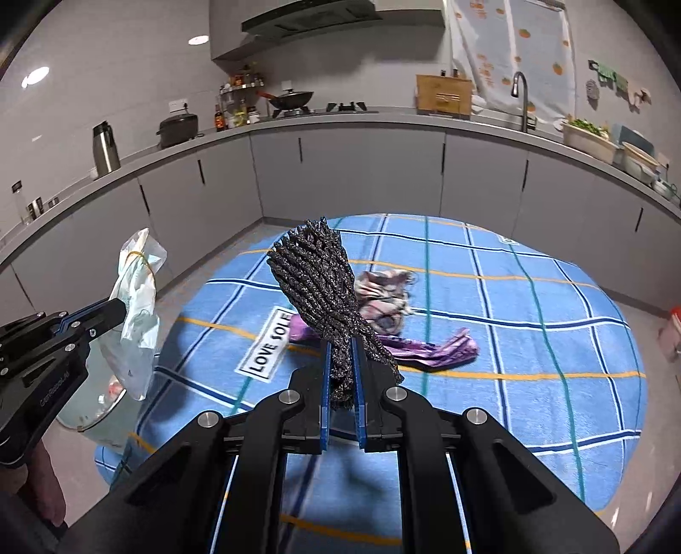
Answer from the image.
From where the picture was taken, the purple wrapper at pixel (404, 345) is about 24.6 centimetres away.
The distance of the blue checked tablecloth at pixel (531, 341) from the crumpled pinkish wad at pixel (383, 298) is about 18.6 centimetres.
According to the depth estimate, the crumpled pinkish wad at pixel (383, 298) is 24.8 centimetres from the camera.
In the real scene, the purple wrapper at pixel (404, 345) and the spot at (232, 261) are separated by 29.6 centimetres, point to point.
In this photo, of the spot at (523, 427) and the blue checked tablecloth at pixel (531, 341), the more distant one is the blue checked tablecloth at pixel (531, 341).
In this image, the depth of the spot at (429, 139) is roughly 110.3 centimetres.
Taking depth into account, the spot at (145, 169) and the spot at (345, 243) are 121.1 centimetres apart.
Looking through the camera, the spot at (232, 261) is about 40.0 centimetres away.
